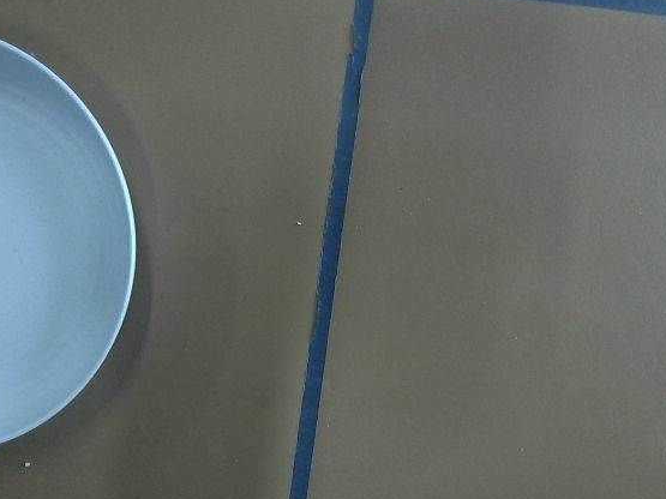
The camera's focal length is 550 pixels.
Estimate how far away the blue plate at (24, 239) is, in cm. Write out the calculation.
Physical size ≈ 18.8 cm
Edge pixels: (44, 66), (44, 422)
Apparent size = 422 - 66 = 356 px
Depth = focal length * physical size / apparent size = 550 * 18.8 / 356 = 29.0 cm
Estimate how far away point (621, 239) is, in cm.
30.6
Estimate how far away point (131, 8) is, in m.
0.308
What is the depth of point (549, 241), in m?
0.308
